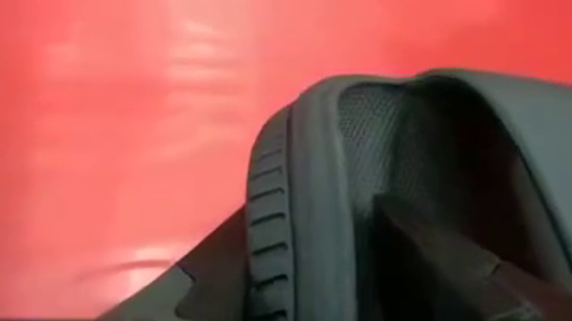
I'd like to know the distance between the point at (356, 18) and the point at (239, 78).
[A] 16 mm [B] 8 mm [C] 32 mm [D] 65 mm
D
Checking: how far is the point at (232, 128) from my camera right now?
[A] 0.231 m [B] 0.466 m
A
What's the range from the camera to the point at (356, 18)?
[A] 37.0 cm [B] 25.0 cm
B
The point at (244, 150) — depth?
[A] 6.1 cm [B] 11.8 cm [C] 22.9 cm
C
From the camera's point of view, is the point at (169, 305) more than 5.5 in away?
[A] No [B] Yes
A
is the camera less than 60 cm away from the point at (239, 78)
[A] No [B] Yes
B
